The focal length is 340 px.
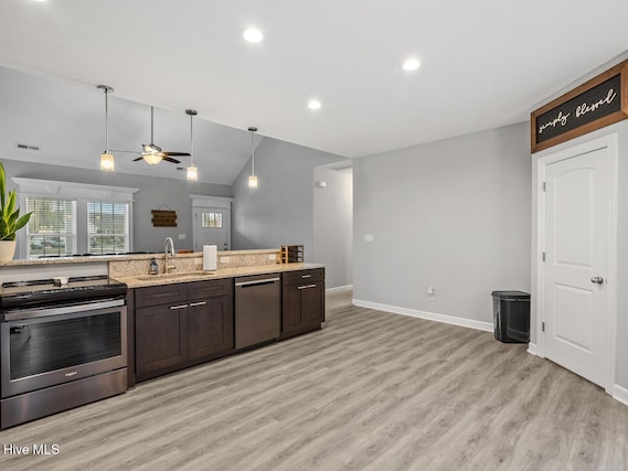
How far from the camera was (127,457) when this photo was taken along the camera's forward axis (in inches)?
77.3

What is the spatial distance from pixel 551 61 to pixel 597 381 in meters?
2.75

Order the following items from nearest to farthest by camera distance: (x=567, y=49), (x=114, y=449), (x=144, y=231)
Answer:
(x=114, y=449) < (x=567, y=49) < (x=144, y=231)

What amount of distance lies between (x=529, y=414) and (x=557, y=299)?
1.45 metres

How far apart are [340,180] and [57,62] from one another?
18.9 ft

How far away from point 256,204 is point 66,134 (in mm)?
4257

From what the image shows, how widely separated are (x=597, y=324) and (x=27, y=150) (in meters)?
9.34

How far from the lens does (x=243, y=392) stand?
2806 mm

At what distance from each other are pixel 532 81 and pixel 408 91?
3.68 ft

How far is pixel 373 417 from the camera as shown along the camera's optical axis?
2414mm

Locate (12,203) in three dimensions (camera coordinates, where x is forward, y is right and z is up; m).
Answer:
(2.82, -2.56, 0.27)

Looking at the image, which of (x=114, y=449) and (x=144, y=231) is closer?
(x=114, y=449)

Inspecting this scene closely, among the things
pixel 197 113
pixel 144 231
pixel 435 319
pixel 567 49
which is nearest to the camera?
pixel 567 49

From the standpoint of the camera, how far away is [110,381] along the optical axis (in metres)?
2.70

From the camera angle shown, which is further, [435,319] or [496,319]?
[435,319]

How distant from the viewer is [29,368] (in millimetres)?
2362

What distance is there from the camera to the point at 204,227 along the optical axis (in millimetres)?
9373

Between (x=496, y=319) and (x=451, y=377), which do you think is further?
(x=496, y=319)

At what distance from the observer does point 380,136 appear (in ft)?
16.0

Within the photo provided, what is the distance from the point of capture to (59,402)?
8.07 feet

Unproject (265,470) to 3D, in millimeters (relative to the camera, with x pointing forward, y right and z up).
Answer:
(1864, -271, -1309)

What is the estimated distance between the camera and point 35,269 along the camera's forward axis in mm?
2872

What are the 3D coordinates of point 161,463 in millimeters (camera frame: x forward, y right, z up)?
(1907, -870, -1304)
